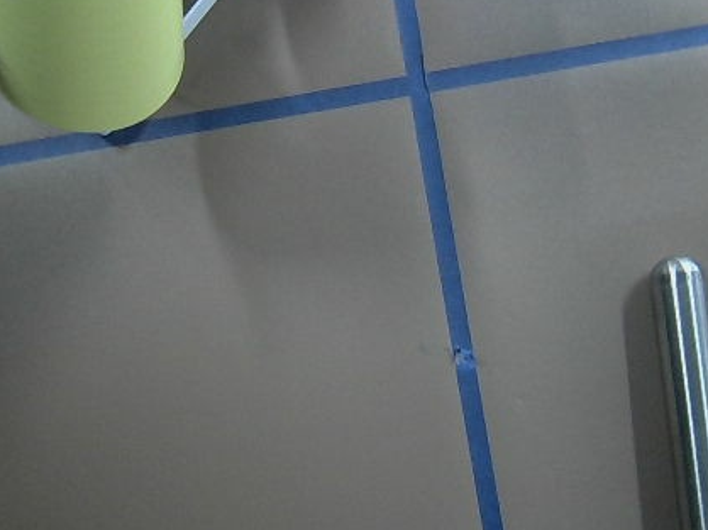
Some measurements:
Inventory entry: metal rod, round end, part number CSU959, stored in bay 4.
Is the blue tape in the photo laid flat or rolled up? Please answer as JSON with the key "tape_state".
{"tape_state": "laid flat"}
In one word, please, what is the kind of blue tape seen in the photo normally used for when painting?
Masking
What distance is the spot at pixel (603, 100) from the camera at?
15.1 in.
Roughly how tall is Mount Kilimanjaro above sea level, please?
About 5,895 metres
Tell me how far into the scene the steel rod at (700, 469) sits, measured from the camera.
14.3 in.
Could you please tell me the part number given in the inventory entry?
The part number is CSU959.
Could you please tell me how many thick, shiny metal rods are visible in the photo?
There is one thick, shiny metal rod visible.
